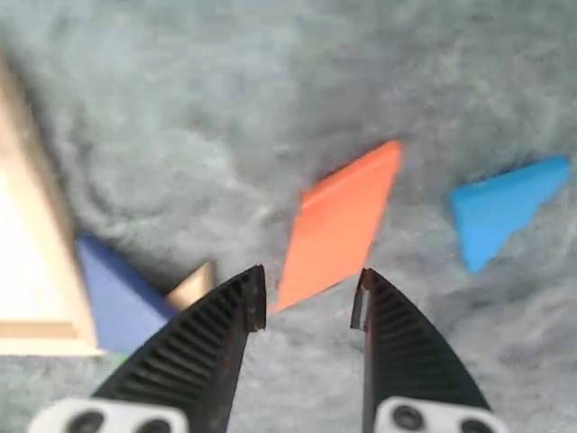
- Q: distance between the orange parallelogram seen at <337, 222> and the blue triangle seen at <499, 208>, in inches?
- approximately 2.0 in
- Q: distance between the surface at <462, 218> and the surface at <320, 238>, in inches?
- approximately 1.8 in
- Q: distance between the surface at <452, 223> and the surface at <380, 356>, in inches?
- approximately 2.7 in
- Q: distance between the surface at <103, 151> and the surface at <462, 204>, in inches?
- approximately 4.6 in
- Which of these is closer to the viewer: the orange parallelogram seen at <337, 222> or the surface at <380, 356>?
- the surface at <380, 356>
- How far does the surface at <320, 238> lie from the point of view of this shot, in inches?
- approximately 5.6 in
